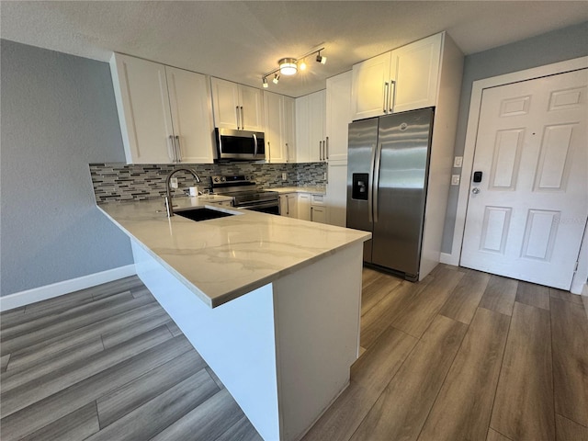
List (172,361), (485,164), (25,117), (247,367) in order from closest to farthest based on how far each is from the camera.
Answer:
1. (247,367)
2. (172,361)
3. (25,117)
4. (485,164)

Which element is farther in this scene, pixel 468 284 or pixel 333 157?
pixel 333 157

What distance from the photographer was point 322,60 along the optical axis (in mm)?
2225

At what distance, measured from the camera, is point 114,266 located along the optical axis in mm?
2744

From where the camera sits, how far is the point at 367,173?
2.69m

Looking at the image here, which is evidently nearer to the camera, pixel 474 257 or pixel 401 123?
pixel 401 123

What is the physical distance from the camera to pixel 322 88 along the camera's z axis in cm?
344

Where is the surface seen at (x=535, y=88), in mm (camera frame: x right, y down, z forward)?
(2291, -1252, 2221)

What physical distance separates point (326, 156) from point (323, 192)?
52 cm

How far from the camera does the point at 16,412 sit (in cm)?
128

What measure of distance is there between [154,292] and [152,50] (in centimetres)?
233

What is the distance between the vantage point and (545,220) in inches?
90.8

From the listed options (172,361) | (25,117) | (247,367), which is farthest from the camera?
(25,117)

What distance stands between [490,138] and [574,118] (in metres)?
0.58

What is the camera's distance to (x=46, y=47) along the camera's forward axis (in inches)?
83.1

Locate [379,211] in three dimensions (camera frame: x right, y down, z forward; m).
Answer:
(0.98, -0.10, 2.67)

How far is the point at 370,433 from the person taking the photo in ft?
3.69

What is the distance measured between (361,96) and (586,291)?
287cm

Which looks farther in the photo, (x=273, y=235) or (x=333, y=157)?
(x=333, y=157)

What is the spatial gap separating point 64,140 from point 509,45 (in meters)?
4.48

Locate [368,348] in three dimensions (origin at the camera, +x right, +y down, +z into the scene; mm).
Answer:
(526, 900, 1642)

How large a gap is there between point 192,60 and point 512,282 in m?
4.13

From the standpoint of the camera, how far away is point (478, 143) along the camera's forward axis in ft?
8.50
